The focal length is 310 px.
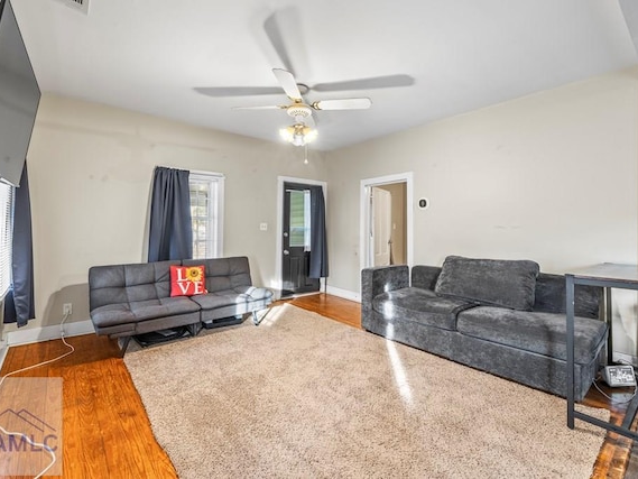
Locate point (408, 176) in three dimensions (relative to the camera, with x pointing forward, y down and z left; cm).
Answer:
(449, -91, -130)

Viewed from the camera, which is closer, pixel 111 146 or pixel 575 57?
pixel 575 57

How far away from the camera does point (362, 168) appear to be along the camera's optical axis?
5206mm

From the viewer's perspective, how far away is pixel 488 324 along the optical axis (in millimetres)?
2636

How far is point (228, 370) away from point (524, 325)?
96.8 inches

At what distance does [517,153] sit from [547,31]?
137 centimetres

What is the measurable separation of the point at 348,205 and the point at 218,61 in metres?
3.28

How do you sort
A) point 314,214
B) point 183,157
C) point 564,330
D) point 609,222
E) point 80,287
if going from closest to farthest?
point 564,330 < point 609,222 < point 80,287 < point 183,157 < point 314,214

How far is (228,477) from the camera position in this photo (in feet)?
5.00

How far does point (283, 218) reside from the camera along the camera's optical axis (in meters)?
5.33

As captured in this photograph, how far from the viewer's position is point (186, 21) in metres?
2.21

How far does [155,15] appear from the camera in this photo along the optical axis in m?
2.14

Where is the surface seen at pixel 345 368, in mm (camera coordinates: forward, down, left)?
(2716, 1132, -236)

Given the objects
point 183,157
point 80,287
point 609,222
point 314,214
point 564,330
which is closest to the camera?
point 564,330

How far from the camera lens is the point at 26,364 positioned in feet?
9.09

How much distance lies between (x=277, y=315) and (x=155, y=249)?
5.94 ft

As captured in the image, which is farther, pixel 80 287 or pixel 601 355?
pixel 80 287

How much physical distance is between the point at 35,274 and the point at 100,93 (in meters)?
2.07

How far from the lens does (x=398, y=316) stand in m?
3.31

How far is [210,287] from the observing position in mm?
3991

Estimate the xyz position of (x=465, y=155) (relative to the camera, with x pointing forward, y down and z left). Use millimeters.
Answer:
(3851, -1045, -1828)

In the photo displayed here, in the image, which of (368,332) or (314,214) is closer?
(368,332)

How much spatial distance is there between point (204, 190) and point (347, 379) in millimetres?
3444
